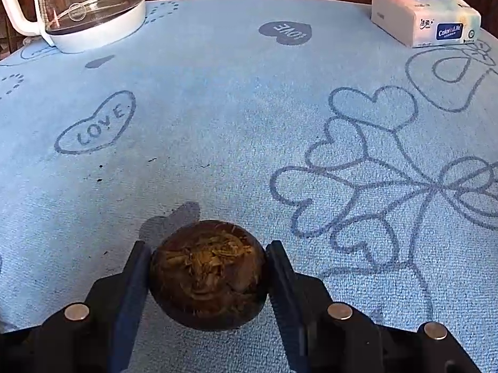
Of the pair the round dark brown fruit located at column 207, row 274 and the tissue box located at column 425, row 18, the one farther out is the tissue box.
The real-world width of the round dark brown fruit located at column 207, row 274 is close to 0.041 metres.
